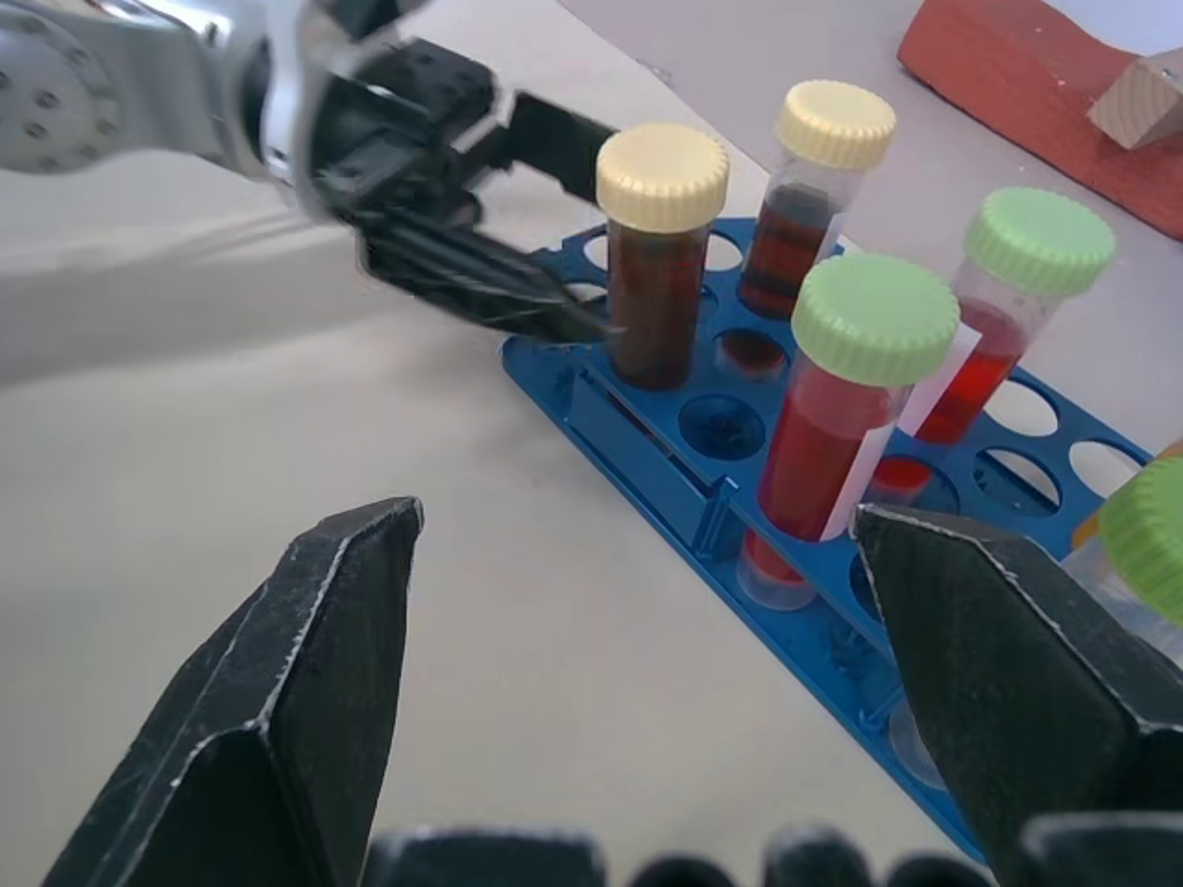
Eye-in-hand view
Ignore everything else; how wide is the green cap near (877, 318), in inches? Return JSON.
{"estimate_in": 1.3}
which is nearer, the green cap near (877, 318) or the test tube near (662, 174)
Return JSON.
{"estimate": "green cap"}
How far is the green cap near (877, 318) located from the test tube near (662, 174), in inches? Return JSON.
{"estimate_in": 2.7}
